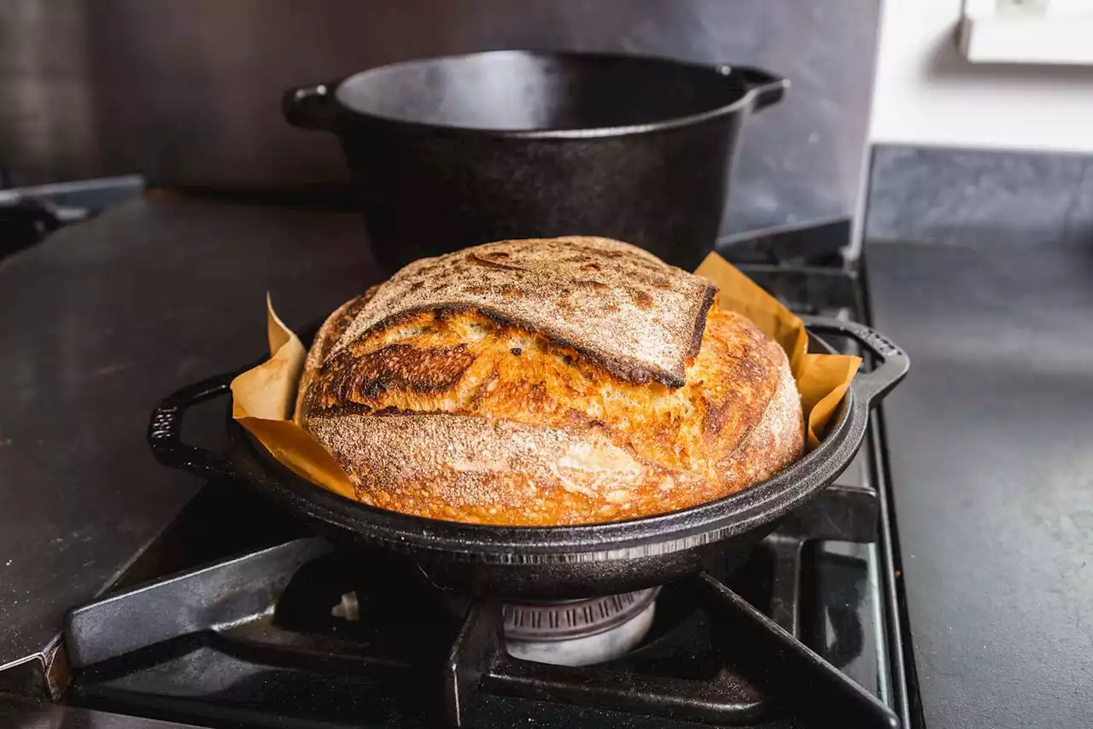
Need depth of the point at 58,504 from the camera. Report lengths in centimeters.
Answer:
78.0 cm
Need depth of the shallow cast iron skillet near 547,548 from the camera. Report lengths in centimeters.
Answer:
58.4 cm
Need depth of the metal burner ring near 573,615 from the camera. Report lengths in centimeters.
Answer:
69.6 cm
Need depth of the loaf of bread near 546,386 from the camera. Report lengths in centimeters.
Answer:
63.6 cm
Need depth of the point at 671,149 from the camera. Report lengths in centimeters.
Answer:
80.8 cm
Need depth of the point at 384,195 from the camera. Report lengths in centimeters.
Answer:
83.8 cm
